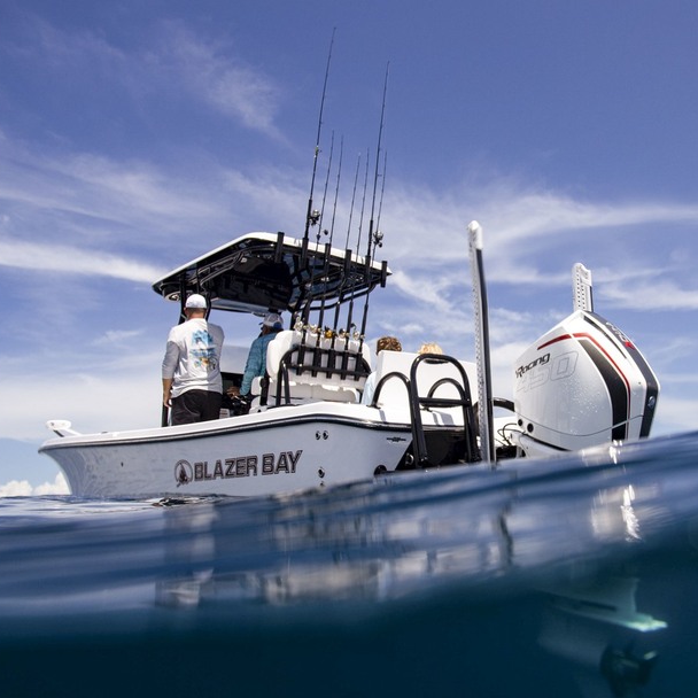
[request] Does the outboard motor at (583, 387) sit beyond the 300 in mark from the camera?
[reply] no
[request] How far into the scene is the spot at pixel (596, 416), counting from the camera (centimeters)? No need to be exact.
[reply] 440
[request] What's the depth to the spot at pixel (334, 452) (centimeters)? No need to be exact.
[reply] 494
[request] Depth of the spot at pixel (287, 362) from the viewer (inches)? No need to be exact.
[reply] 243
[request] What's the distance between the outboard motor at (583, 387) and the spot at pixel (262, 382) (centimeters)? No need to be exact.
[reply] 295
